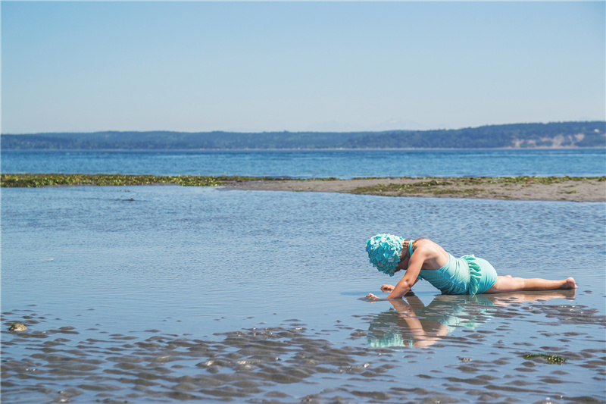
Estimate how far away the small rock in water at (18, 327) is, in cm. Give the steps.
Edge pixels: (8, 329), (26, 328)
Physical size ~ 21.3 cm
Size in pixels = sqrt((26 - 8)**2 + (329 - 328)**2) = 18 px
Focal length ~ 550 px
Distance from the camera = focal length * physical size / size in pixels = 550 * 21.3 / 18 = 650.8 cm
